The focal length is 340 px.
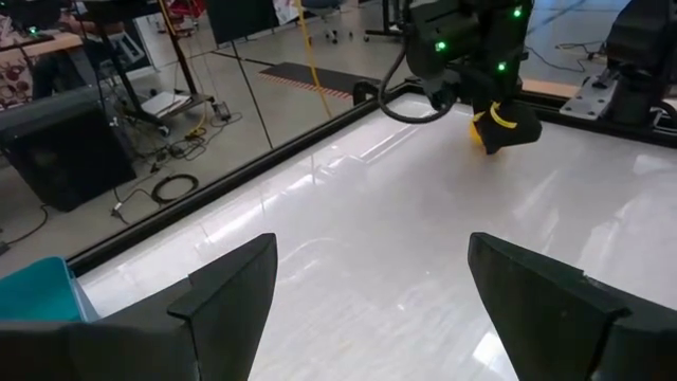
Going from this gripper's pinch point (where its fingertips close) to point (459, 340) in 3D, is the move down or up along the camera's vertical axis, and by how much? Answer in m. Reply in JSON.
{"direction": "down", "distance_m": 0.097}

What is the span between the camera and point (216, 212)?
44.5cm

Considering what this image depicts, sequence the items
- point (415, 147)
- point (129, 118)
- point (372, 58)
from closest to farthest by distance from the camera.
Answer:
point (415, 147) → point (129, 118) → point (372, 58)

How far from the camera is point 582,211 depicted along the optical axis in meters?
0.372

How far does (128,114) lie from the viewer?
2.831 m

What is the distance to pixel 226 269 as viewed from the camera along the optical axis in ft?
0.260

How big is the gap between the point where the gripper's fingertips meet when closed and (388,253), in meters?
0.251

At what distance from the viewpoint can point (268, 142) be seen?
8.193ft

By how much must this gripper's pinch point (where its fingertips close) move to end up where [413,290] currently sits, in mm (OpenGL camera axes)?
(56, -69, -204)

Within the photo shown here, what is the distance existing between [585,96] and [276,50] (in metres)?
4.669

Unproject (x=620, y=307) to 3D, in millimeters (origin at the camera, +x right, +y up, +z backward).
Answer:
(50, -20, -60)

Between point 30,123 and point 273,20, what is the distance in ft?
13.889

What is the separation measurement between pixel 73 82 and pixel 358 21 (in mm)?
4025

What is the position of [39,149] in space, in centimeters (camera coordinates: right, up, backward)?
(-167.4, 24.5, -188.1)

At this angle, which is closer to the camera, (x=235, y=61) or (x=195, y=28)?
(x=235, y=61)

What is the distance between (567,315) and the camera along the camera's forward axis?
0.065 meters

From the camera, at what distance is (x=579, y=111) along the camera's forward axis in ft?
1.684

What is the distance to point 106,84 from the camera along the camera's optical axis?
2367mm

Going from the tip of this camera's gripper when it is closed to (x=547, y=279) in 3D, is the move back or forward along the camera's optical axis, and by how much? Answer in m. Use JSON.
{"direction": "back", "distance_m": 0.038}

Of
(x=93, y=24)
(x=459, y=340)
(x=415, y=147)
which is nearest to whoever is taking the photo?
(x=459, y=340)

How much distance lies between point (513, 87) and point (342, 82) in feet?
10.313

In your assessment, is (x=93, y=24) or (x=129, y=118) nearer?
(x=93, y=24)

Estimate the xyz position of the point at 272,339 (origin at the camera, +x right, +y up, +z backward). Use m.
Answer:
(-0.058, -0.123, -0.289)

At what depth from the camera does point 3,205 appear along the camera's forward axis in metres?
2.175

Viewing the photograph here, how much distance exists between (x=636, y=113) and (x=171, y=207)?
0.633m

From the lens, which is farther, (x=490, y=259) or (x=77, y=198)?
(x=77, y=198)

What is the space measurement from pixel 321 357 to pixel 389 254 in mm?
124
